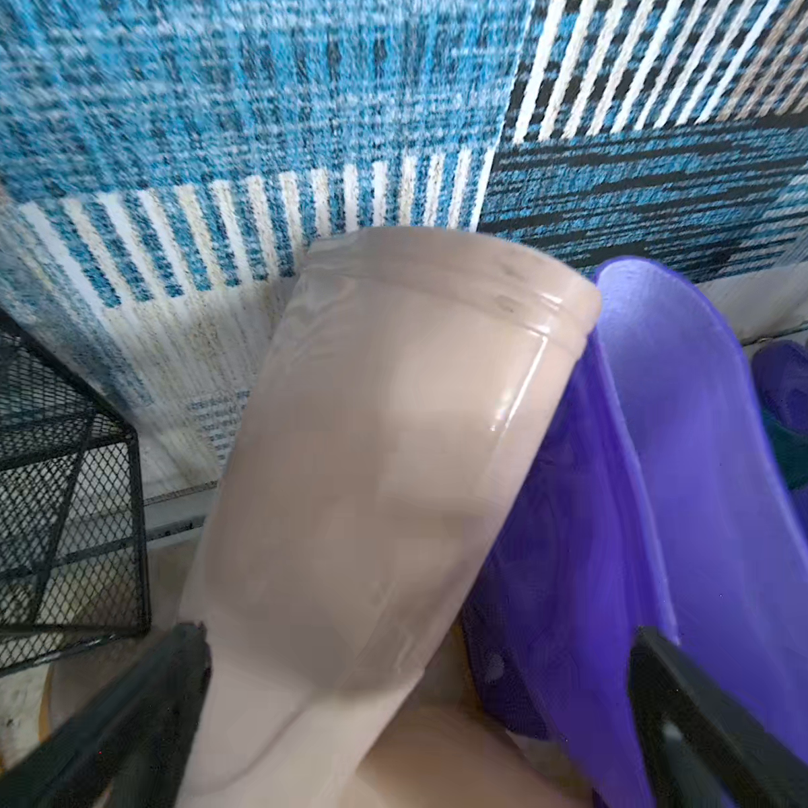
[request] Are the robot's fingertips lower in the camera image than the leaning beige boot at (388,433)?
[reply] yes
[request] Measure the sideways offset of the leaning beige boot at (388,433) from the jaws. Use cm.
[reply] left: 0.8 cm
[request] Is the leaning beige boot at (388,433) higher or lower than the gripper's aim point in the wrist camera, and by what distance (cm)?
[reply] up: 2.4 cm
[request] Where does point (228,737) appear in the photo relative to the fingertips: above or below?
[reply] below
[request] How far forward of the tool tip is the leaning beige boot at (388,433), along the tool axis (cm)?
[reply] 4.1 cm
